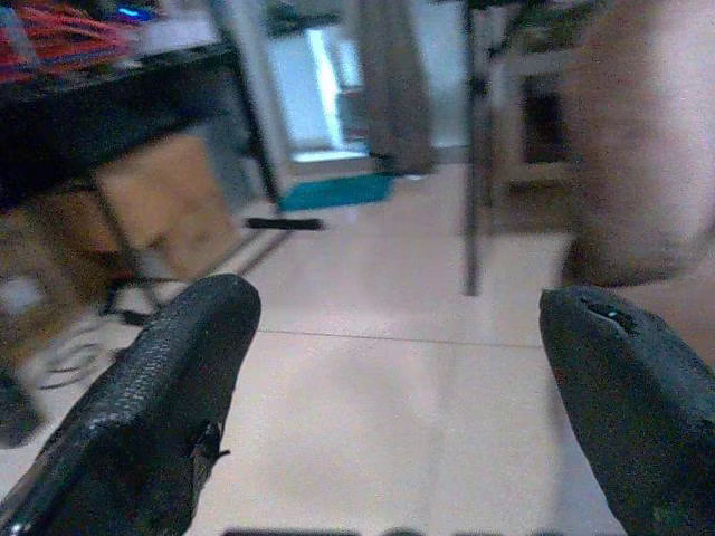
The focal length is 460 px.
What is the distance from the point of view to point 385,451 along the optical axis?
835 mm

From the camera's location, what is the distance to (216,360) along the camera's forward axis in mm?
76

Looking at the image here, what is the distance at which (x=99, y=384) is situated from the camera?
6.1cm

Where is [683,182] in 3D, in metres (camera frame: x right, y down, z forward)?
(0.385, -0.108, 0.543)

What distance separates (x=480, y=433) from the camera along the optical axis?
83.2 centimetres

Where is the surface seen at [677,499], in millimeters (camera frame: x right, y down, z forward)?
(43, 31, 62)

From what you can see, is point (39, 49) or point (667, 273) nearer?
point (667, 273)

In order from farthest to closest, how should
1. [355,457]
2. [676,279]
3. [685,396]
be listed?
[355,457] → [676,279] → [685,396]

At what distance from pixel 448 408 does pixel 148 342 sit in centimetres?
88.4

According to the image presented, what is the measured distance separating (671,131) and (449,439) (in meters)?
0.603

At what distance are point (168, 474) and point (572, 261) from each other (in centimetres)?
60.8

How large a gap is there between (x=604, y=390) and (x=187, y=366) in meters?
0.067

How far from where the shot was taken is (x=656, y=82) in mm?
516

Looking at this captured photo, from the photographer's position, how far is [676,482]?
0.062 m

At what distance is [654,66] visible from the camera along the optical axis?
1.709 ft

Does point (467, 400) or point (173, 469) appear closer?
point (173, 469)

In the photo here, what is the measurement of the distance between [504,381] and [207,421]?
923 mm

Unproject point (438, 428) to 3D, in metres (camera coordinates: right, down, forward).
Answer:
(0.139, 0.298, 0.856)

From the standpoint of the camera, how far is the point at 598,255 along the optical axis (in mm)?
551

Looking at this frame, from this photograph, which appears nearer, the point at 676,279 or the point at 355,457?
the point at 676,279

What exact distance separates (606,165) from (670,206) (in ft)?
0.342

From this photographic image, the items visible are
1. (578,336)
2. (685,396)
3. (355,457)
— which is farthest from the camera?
(355,457)

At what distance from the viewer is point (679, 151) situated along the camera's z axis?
20.86 inches
